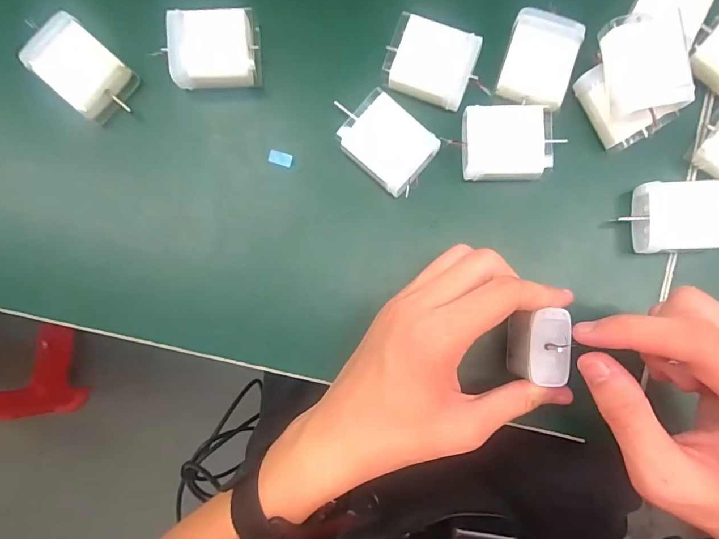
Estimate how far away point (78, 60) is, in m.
0.246
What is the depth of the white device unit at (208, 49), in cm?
25.7
